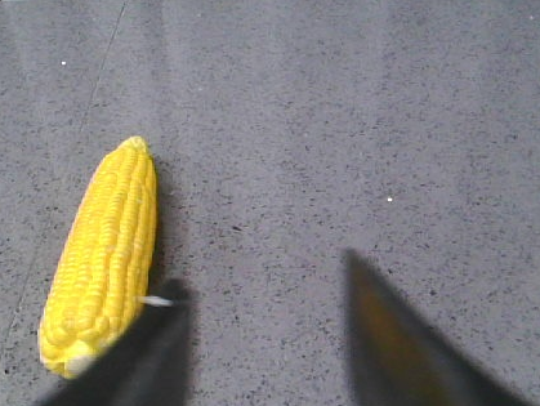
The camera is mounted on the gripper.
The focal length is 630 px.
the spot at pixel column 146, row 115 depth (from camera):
50.7cm
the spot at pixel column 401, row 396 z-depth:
7.7cm
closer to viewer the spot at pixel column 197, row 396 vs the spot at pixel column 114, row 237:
the spot at pixel column 197, row 396
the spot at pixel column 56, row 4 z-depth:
66.0cm
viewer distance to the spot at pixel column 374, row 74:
55.5cm
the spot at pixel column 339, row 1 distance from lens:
66.7cm
